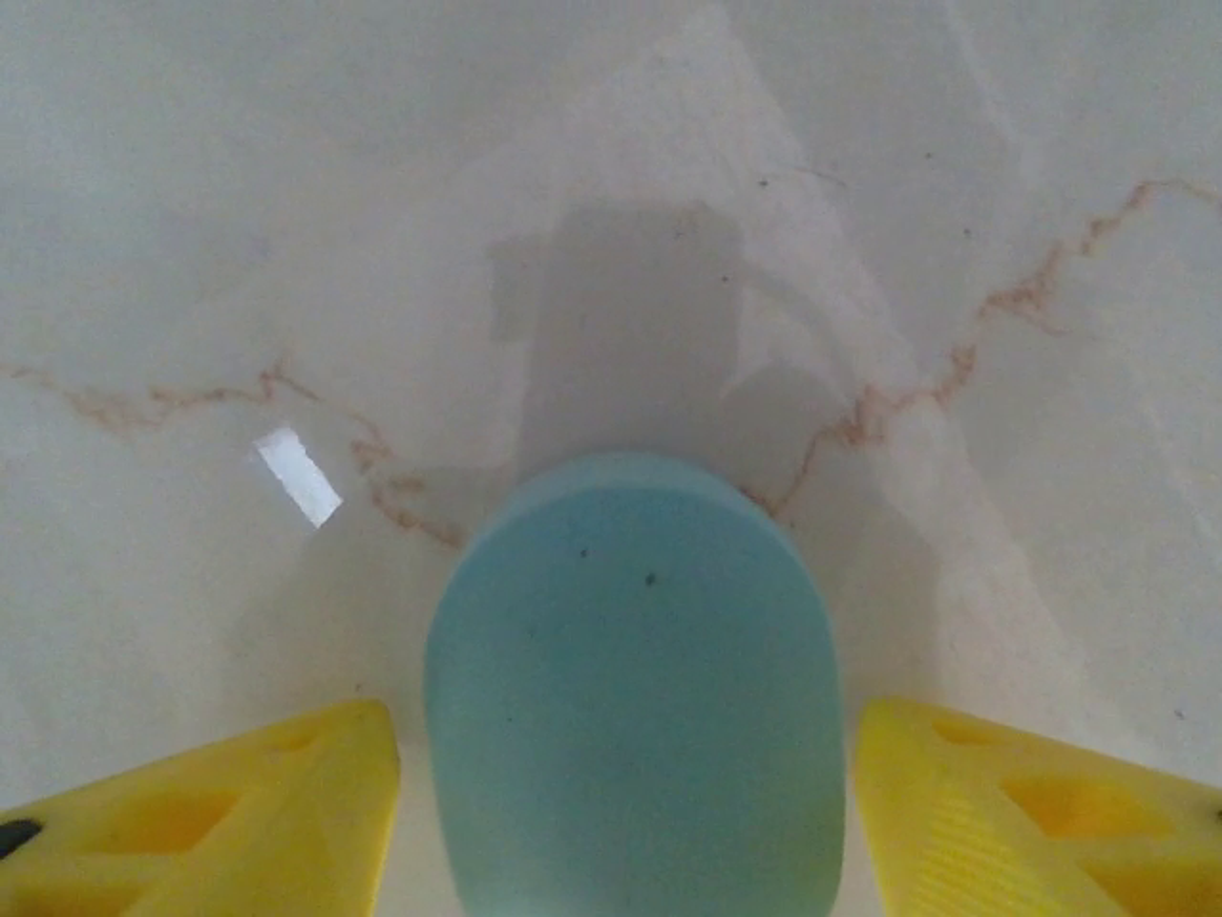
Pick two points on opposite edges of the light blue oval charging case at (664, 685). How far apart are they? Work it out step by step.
True size ~ 4.0 cm
Edge pixels: (426, 685), (837, 685)
Size in pixels = 837 - 426 = 411 px
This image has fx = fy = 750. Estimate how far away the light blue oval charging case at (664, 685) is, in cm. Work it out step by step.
Depth = focal length * true size / size in pixels = 750 * 4.0 / 411 = 7.3 cm
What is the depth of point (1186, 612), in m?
0.10
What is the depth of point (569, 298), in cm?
8.7
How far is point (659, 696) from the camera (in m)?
0.07
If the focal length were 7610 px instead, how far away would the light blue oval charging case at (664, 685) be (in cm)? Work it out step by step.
Depth = focal length * true size / size in pixels = 7610 * 4.0 / 411 = 74.1 cm
